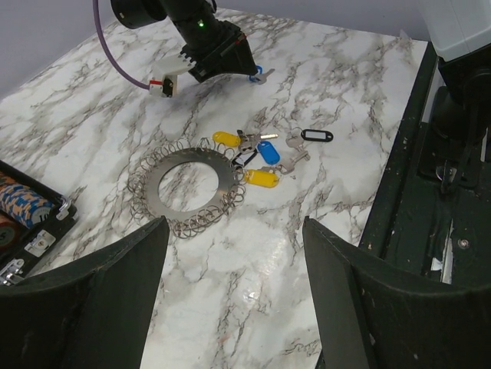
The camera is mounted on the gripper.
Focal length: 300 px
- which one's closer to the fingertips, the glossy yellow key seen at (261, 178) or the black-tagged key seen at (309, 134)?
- the glossy yellow key
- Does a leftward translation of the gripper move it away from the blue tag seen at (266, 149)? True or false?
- true
